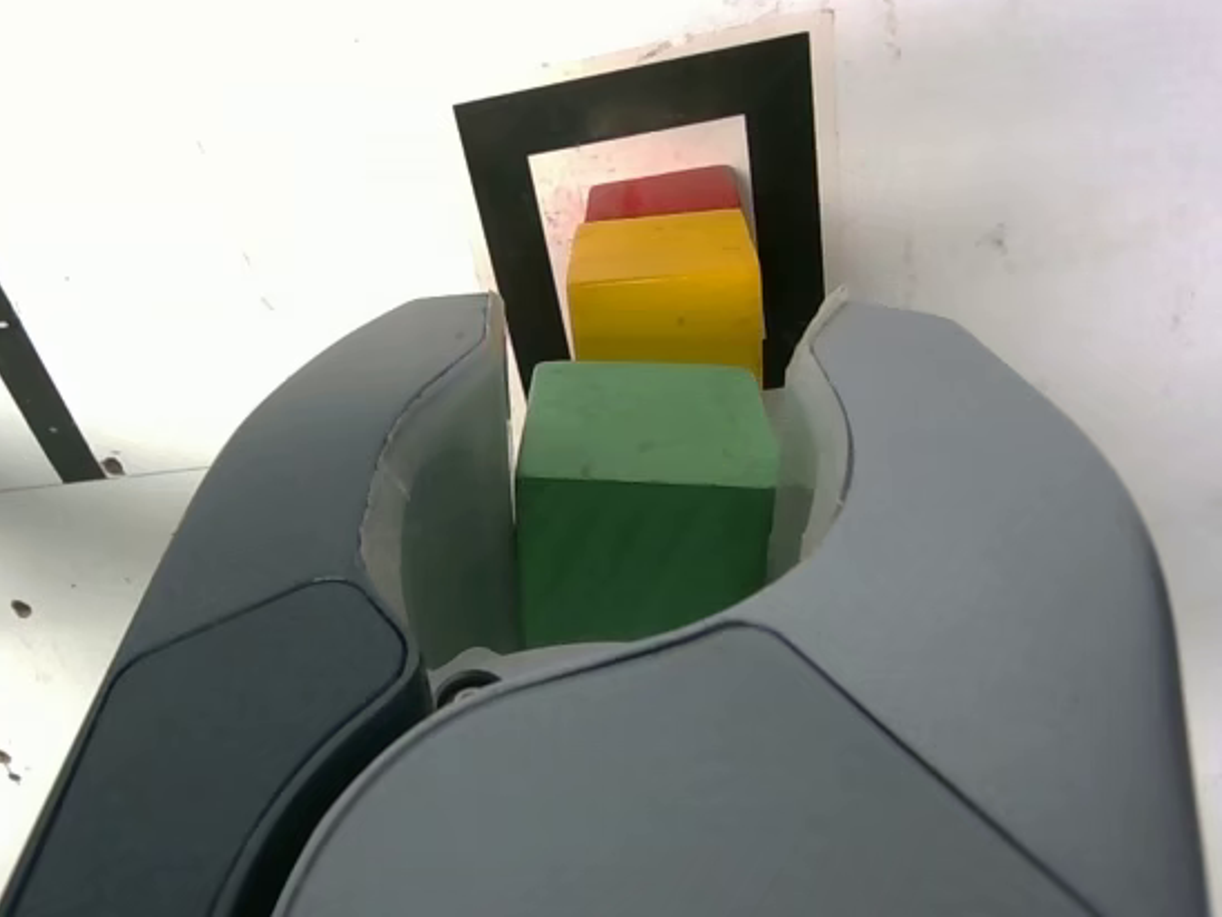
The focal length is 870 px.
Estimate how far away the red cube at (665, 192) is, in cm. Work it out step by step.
Actual size ≈ 4.1 cm
Edges: (590, 200), (741, 185)
Apparent size = √((741 − 590)² + (200 − 185)²) = 152 px
Distance from the camera = focal length × actual size / apparent size = 870 × 4.1 / 152 = 23.5 cm
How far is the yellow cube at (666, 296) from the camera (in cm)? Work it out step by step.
Actual size ≈ 4.0 cm
Edges: (569, 296), (761, 296)
Apparent size = 761 − 569 = 192 px
Distance from the camera = focal length × actual size / apparent size = 870 × 4.0 / 192 = 18.1 cm
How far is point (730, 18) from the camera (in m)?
0.23
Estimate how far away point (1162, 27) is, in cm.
21.3
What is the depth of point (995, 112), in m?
0.23
